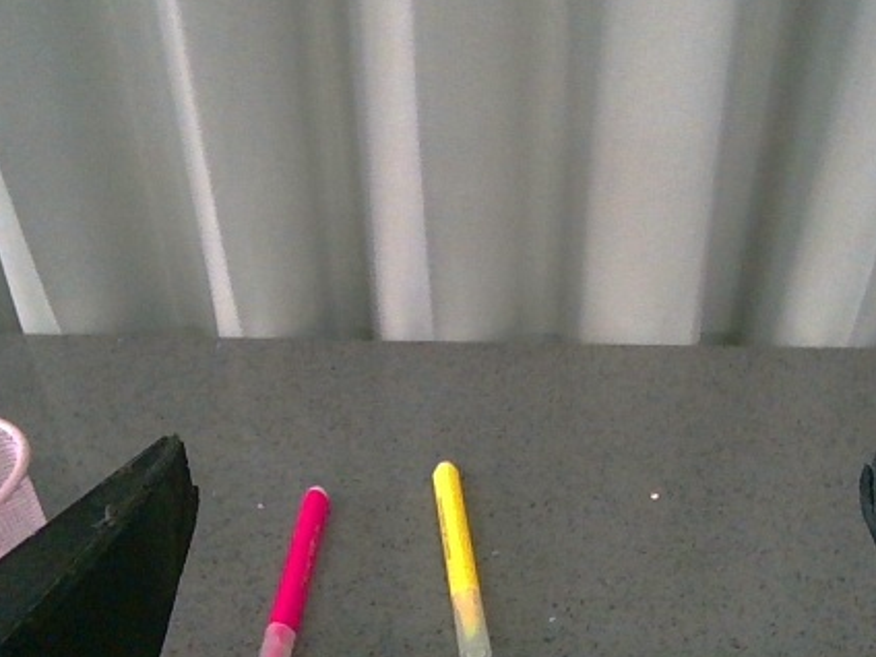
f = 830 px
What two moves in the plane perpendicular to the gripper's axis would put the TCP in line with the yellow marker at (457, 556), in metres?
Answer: Move 0.005 metres left and 0.283 metres down.
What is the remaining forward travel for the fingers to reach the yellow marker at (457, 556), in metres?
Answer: It's 0.235 metres.
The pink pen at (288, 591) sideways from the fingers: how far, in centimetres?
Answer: Probably 9.3 centimetres left.
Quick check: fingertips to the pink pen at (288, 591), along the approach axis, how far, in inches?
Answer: About 8.4 inches along the axis.
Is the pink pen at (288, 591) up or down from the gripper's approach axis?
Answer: It's down.
